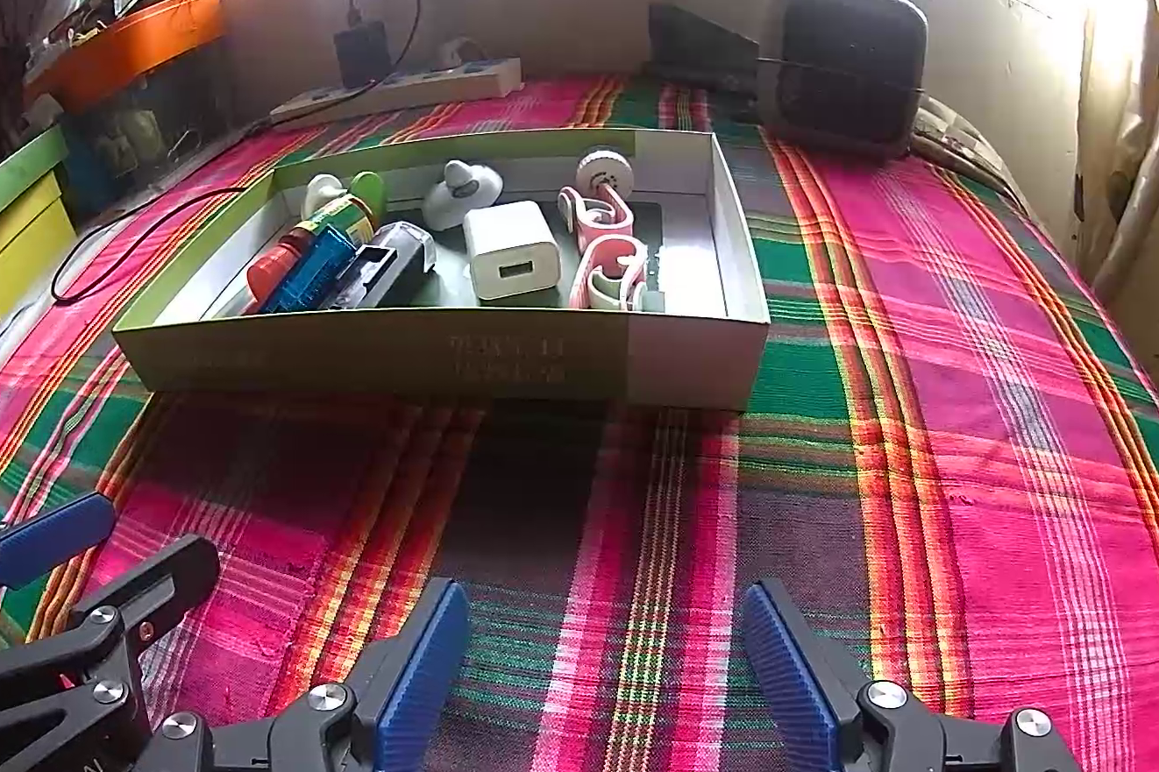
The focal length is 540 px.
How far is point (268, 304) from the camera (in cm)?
16.8
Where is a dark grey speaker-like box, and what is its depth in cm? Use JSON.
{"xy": [846, 63], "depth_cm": 26.2}
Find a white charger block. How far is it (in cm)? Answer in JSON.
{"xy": [511, 251], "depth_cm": 18.1}
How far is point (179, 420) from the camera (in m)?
0.16
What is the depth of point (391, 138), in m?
0.32
